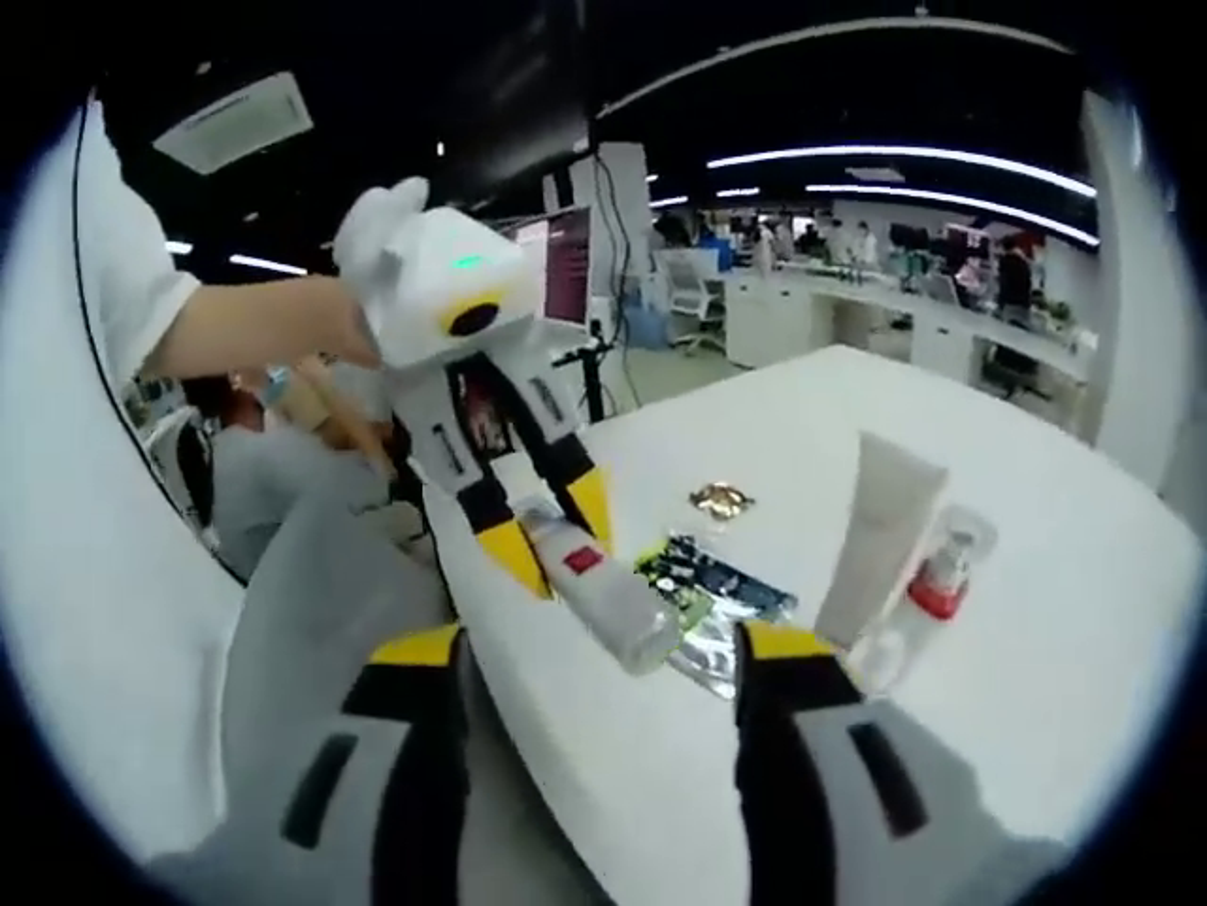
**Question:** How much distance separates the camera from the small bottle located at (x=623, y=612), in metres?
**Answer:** Depth: 0.141 m.

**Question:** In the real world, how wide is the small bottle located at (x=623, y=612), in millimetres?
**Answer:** Maybe 29 mm.

